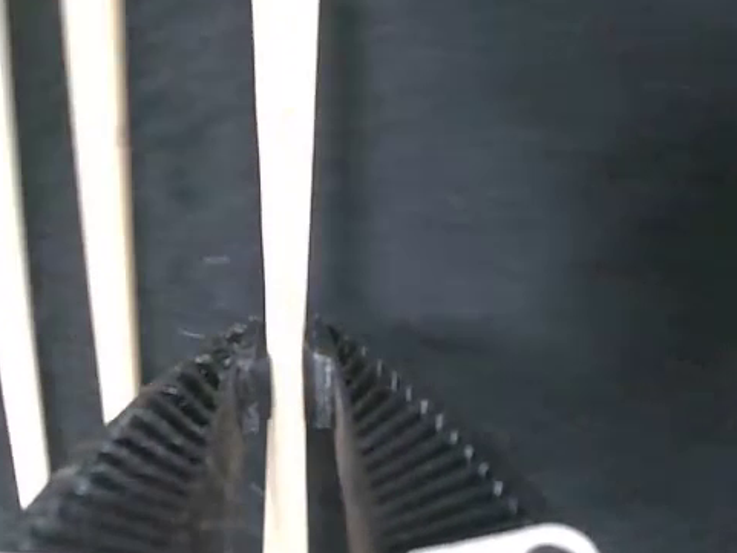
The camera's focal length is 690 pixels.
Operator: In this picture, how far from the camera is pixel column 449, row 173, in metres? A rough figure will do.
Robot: 0.12 metres
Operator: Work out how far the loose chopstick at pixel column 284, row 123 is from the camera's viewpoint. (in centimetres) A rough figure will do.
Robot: 12 centimetres
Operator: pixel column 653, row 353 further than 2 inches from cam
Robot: yes
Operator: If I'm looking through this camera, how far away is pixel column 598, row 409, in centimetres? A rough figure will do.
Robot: 15 centimetres
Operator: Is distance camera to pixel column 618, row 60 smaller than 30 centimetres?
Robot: yes
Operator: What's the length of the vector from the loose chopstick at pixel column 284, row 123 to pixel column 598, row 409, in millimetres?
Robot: 87 millimetres
